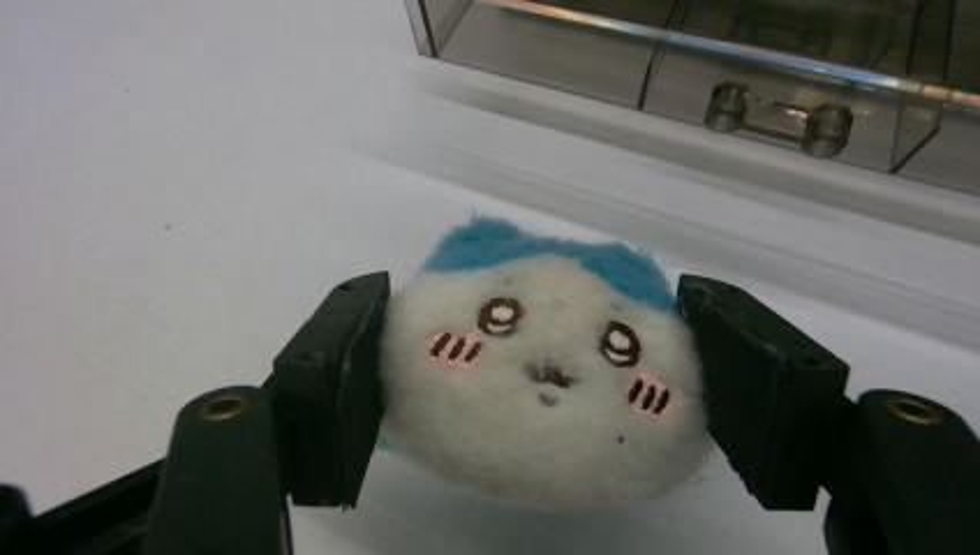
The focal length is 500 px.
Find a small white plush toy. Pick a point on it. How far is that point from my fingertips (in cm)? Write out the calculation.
Where the fingertips would meet: at (528, 306), depth ≈ 11.2 cm
Small white plush toy: at (542, 371), depth ≈ 7.1 cm
Ahead = object depth - fingertip depth = 7.1 - 11.2 = -4.1 cm
Right of the fingertips ≈ -0.1 cm
Down from the fingertips ≈ 0.7 cm
Straight-line distance = sqrt(ahead^2 + right^2 + down^2) = sqrt((-4.1)^2 + (-0.1)^2 + 0.7^2) = 4.2 cm
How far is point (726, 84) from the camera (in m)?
0.134
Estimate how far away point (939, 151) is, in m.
0.125
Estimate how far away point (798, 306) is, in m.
0.155
